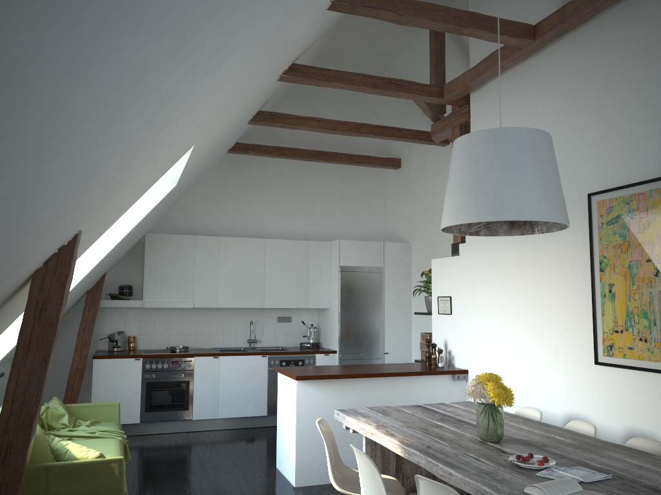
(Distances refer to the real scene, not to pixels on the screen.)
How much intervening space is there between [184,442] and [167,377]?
787mm

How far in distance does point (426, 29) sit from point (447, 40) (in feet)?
0.98

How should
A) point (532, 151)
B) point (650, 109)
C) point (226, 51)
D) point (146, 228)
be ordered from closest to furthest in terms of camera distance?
1. point (226, 51)
2. point (532, 151)
3. point (650, 109)
4. point (146, 228)

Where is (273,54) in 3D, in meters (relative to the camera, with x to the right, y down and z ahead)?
(-0.35, -1.18, 3.50)

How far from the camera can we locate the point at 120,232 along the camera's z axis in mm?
4996

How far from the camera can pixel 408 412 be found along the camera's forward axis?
3959 millimetres

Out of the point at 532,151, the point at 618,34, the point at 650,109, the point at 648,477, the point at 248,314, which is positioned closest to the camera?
the point at 648,477

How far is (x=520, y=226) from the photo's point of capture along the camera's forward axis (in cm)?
350

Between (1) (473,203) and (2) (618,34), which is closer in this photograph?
(1) (473,203)

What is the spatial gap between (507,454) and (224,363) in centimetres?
459

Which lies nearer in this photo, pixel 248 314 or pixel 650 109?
pixel 650 109

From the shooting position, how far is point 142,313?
7336mm

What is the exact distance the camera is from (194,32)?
1.63 metres

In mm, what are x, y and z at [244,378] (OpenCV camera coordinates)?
(-1047, 1597, 6958)

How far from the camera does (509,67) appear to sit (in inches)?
195

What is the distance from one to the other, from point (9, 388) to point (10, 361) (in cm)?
340

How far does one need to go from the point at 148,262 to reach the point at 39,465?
12.9 ft

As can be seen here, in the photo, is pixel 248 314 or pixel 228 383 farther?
pixel 248 314

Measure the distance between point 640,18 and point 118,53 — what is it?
3624mm

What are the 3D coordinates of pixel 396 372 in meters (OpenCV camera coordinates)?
(0.59, 1.12, 5.12)

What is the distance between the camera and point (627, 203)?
12.1 feet

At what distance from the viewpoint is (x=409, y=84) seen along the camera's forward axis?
5.39m

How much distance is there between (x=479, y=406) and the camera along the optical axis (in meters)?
3.12
